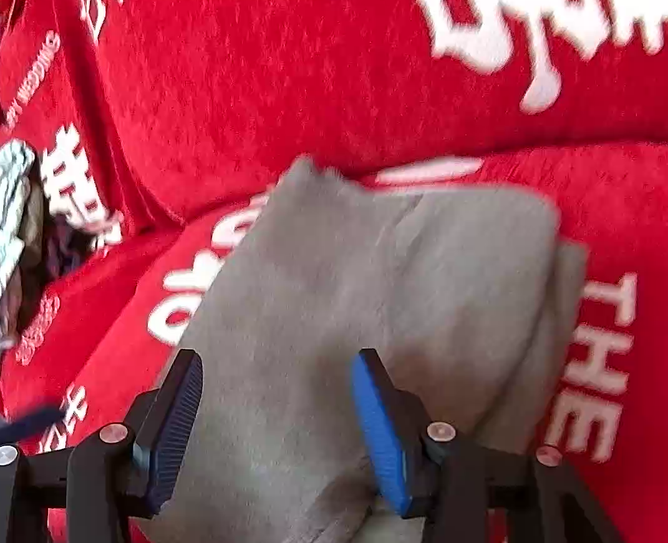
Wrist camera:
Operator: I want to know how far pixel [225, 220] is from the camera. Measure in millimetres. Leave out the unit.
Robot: 481
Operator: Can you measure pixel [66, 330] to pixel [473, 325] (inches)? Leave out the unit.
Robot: 26.0
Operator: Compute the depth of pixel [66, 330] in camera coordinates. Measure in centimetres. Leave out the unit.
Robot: 55.3
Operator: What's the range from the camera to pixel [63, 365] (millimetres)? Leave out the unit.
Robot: 498
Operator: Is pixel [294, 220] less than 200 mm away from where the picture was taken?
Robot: No.
